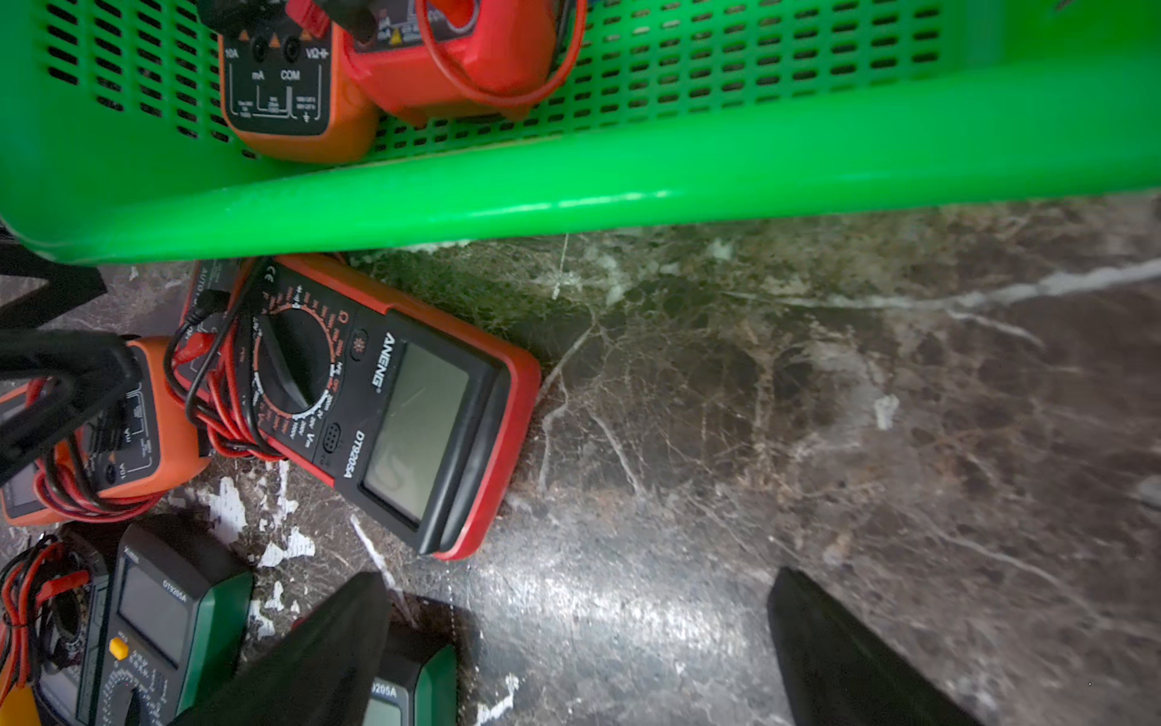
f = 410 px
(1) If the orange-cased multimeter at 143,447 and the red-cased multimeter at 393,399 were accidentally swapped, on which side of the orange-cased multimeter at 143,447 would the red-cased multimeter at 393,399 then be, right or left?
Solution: Left
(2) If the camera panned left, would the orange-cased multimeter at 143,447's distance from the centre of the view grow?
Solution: No
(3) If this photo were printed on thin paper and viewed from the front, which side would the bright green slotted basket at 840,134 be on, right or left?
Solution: Right
